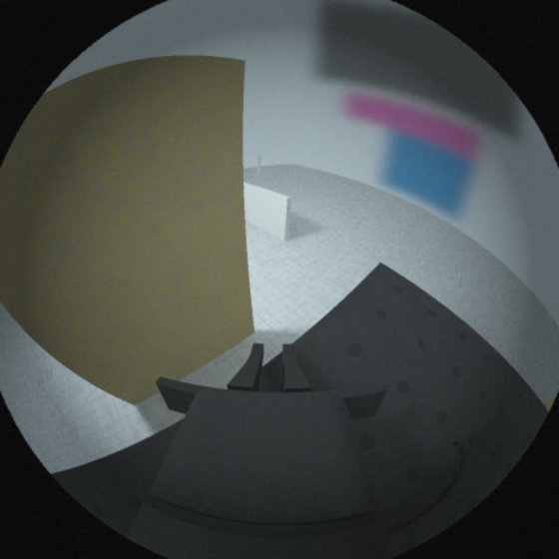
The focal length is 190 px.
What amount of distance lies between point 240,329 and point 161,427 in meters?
0.563

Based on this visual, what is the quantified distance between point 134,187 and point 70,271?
8.64 inches

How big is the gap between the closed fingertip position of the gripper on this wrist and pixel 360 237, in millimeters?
1741

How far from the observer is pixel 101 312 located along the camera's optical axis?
0.296m

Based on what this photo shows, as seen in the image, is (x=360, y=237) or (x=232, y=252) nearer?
(x=232, y=252)

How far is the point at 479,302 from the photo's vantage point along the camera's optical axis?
1.020m

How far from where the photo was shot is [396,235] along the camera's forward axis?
1.761 metres

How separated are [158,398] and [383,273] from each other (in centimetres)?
89.3

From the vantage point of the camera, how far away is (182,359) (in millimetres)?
592

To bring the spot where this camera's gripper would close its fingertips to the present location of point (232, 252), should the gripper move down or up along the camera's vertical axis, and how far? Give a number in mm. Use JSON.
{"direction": "up", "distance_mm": 129}

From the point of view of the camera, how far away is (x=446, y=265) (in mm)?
1420

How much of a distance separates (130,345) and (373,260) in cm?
156.4

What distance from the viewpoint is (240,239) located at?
0.504 m

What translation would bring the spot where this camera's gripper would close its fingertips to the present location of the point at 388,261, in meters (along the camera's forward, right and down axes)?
(1.231, 0.911, -0.205)

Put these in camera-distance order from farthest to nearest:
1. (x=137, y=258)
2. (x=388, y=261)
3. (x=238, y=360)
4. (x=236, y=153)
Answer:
1. (x=388, y=261)
2. (x=238, y=360)
3. (x=236, y=153)
4. (x=137, y=258)

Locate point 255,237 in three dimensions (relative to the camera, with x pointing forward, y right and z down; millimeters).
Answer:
(1506, -202, -350)

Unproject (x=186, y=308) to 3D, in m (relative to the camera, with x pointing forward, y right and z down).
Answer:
(0.495, -0.272, 0.086)

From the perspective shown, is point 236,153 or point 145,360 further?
point 145,360

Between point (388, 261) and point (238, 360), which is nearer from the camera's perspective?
point (238, 360)

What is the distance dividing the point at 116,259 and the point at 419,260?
2.033 meters

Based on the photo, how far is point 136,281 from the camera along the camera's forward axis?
0.342m

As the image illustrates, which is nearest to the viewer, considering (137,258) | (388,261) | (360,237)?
(137,258)

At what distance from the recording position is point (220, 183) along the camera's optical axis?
369 millimetres

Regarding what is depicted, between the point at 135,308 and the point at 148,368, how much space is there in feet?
0.918

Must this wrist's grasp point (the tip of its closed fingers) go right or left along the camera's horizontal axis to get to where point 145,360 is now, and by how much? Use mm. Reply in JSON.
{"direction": "left", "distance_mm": 436}

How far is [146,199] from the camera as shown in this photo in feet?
0.898

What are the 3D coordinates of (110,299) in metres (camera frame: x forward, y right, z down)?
(0.305, -0.391, 0.047)
